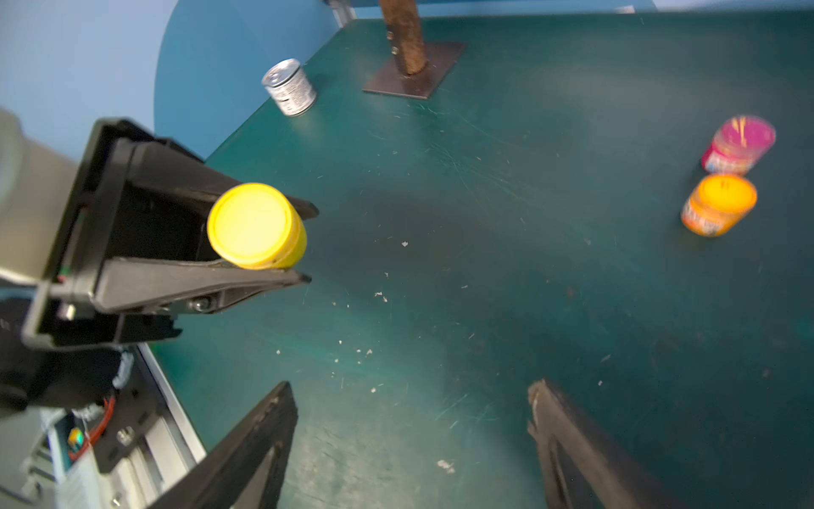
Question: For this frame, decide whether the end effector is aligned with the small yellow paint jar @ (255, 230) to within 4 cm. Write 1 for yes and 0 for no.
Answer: 0

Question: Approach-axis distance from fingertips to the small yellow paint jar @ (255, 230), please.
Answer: 3.6 cm

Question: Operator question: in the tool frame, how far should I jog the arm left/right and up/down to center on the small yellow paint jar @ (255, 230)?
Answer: 5.9 cm to the left, then 4.2 cm up

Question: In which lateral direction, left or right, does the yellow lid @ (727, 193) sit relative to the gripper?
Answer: right

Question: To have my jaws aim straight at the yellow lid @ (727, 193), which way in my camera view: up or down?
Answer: up

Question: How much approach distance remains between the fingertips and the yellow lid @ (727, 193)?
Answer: 15.7 cm

